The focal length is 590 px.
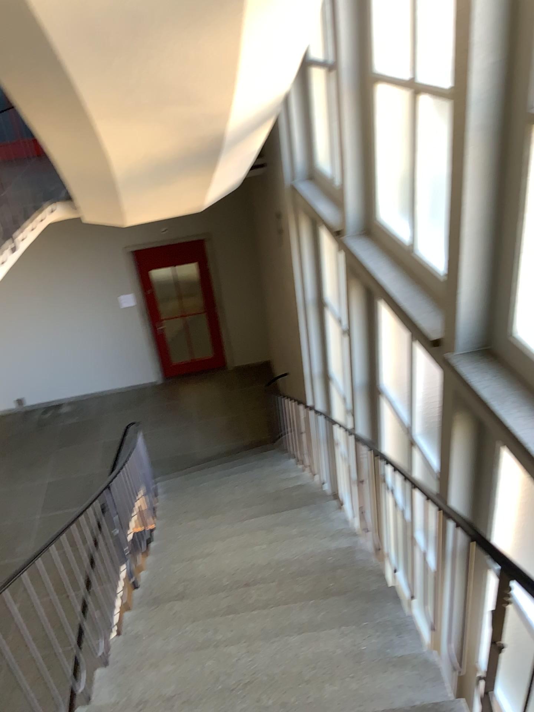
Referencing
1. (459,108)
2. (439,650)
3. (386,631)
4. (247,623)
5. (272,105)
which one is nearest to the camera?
(459,108)

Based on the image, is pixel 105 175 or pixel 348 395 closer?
pixel 105 175

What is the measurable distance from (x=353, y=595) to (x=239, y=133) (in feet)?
9.82

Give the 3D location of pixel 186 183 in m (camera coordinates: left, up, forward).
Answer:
(0.64, 1.33, 4.75)

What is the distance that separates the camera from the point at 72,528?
9.46 feet

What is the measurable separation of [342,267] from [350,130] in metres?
0.98

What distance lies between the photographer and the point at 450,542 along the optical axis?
279cm

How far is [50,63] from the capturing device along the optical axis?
102 inches

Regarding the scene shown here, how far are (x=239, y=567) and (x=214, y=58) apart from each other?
10.1 ft

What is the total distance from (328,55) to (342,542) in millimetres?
3222

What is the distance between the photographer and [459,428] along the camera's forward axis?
2.83m

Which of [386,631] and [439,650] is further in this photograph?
[386,631]

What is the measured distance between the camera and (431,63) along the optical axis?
8.55ft

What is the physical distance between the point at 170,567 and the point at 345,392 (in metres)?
1.87

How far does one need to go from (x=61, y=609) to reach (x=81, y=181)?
298cm

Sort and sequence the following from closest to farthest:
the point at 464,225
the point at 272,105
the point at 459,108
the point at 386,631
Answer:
the point at 459,108, the point at 464,225, the point at 386,631, the point at 272,105

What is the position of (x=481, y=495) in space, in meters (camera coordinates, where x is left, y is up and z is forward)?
(-1.05, -0.72, 2.88)

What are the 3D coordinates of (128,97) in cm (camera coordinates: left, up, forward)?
(69, 125, 293)

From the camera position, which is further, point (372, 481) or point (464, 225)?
point (372, 481)

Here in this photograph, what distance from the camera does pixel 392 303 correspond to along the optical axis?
3.21 m

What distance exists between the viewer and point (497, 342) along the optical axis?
2.34 meters

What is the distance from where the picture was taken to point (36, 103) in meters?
3.07

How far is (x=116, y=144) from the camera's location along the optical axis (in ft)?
11.6
